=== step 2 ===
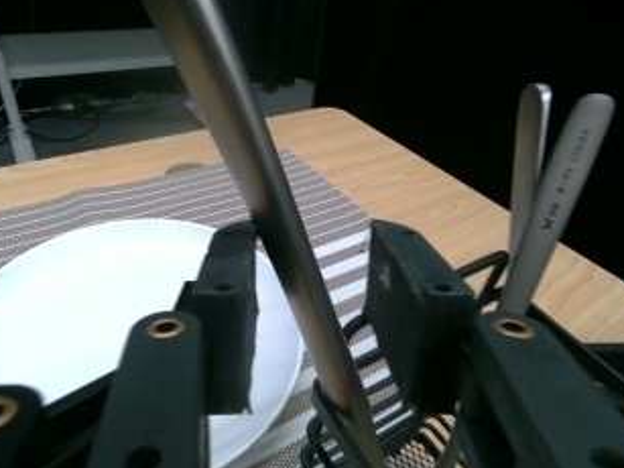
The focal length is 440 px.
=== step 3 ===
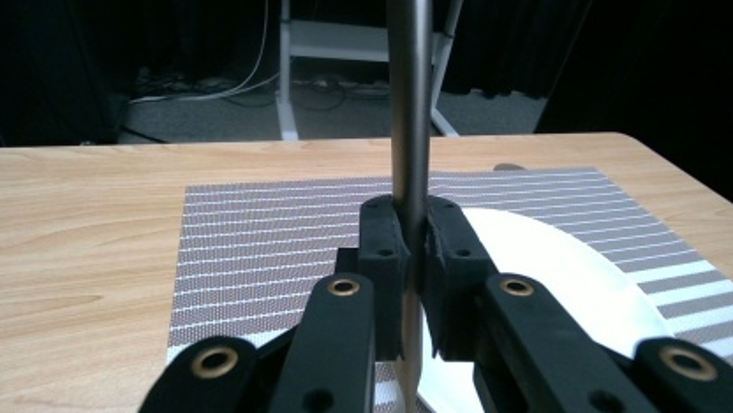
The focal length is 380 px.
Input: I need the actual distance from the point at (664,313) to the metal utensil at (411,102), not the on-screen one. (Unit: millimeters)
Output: 320
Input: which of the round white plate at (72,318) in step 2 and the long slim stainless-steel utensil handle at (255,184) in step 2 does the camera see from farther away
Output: round white plate
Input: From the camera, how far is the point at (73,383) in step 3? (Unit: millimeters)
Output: 196
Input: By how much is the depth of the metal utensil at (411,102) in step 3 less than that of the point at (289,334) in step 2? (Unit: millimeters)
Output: 180
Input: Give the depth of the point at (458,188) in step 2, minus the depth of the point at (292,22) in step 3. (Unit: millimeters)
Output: -1132
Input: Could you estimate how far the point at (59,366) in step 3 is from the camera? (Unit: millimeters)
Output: 202
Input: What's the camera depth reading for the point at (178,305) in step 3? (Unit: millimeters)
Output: 239
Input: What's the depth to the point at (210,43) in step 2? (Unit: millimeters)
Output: 68
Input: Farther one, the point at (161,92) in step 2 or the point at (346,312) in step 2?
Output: point at (161,92) in step 2
